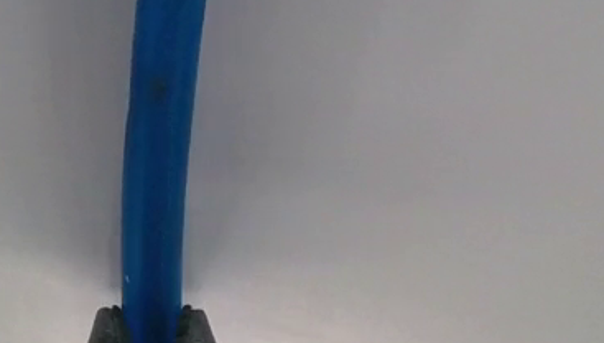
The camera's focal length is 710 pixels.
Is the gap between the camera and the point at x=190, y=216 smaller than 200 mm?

yes

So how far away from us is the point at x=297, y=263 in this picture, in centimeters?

I'd estimate 15.7 cm.

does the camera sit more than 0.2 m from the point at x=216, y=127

no

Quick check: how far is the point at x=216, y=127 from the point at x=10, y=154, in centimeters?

~4.3 cm

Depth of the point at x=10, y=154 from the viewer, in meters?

Its depth is about 0.139 m.

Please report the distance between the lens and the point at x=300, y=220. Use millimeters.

Close to 154 mm.

